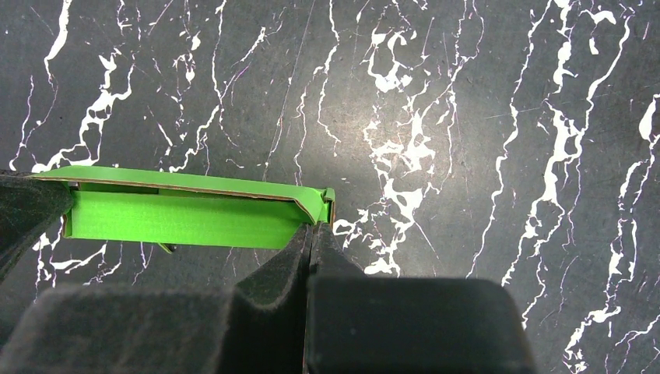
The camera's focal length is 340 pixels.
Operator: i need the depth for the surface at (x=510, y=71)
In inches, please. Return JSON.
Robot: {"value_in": 9.0}
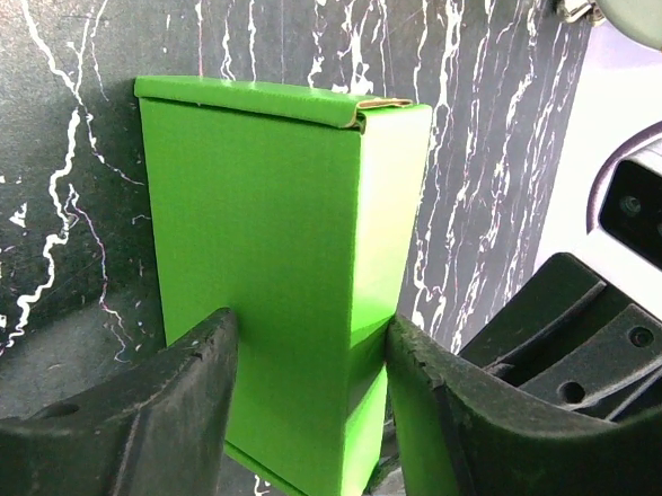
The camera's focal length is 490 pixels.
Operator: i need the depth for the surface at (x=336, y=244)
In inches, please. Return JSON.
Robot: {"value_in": 4.6}
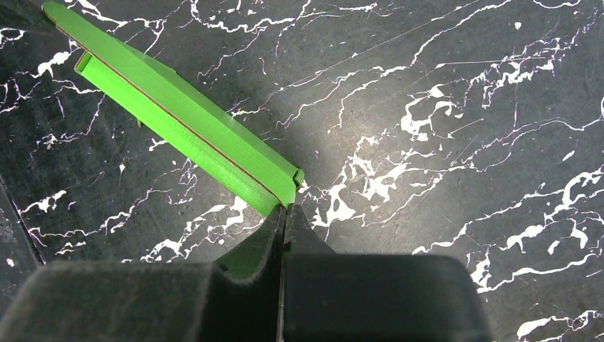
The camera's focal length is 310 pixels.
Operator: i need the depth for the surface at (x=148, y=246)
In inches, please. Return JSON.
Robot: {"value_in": 9.7}
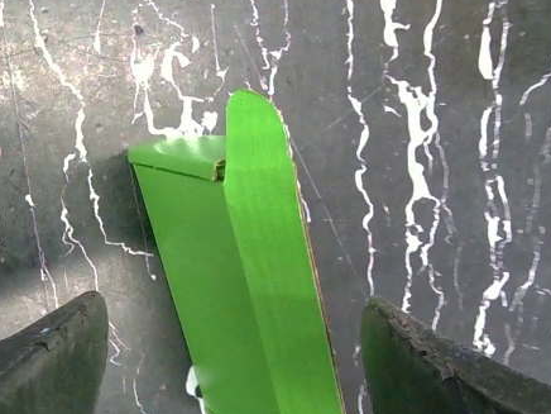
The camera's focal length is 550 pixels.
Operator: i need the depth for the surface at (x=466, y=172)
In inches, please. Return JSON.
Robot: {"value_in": 12.5}
